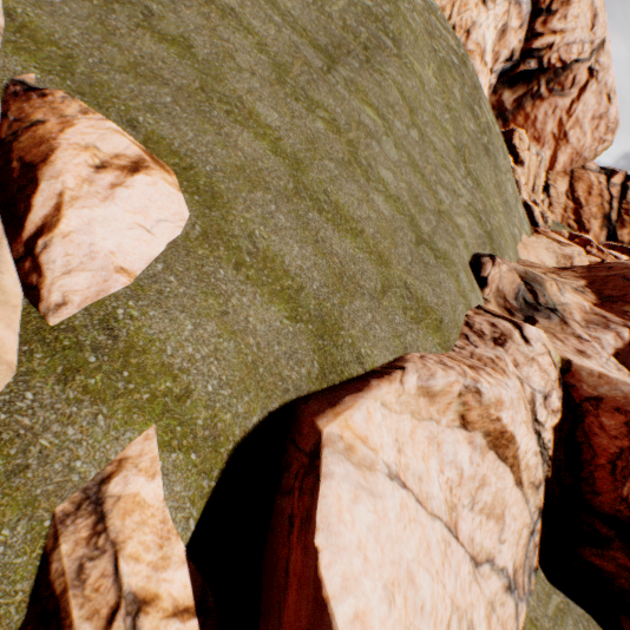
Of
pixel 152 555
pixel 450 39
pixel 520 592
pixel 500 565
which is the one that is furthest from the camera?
pixel 450 39

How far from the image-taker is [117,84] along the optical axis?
7.49 meters

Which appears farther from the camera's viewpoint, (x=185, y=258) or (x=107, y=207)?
(x=185, y=258)

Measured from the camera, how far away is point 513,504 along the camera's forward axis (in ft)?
27.1

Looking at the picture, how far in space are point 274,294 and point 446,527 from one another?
4875mm

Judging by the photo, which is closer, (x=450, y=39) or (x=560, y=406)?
(x=560, y=406)

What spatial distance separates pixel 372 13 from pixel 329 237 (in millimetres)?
15481

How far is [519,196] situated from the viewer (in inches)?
1160

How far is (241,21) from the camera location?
449 inches

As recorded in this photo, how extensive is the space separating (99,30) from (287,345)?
7702 mm

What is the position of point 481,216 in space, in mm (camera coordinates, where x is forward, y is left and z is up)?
(16681, -7528, 4419)

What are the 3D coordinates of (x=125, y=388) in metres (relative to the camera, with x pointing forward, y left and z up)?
(4.56, 2.22, -0.87)

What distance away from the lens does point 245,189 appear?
774 centimetres

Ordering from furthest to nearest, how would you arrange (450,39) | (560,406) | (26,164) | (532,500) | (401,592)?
(450,39), (560,406), (532,500), (26,164), (401,592)

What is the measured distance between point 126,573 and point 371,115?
45.8 feet

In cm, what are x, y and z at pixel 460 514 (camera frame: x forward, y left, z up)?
(676, -268, -367)

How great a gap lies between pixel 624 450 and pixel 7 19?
16.3m

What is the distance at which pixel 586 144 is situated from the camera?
48.8 meters

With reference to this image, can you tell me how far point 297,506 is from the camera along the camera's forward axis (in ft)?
15.1

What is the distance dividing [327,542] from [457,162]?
17809mm

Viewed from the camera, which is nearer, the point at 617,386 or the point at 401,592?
the point at 401,592

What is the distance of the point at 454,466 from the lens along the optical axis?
7086 millimetres

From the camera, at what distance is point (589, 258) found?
3203 cm
